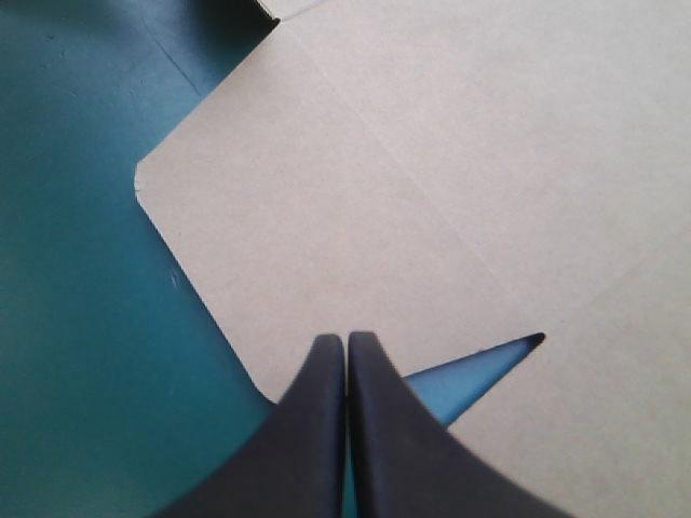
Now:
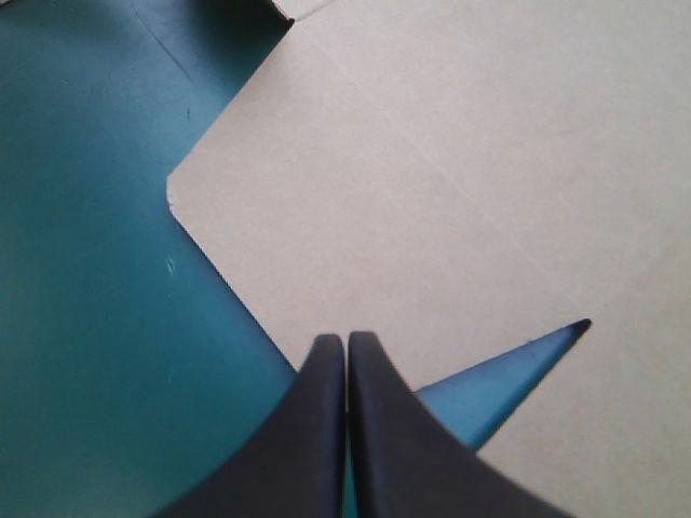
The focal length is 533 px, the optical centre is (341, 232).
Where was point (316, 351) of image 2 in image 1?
on the gripper
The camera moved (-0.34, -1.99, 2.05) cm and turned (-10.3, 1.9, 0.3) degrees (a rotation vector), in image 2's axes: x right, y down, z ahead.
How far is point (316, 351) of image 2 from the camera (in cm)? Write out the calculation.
Match in image 1: it moves with the camera, so can't triangulate
Estimated depth ≈ 10.5 cm
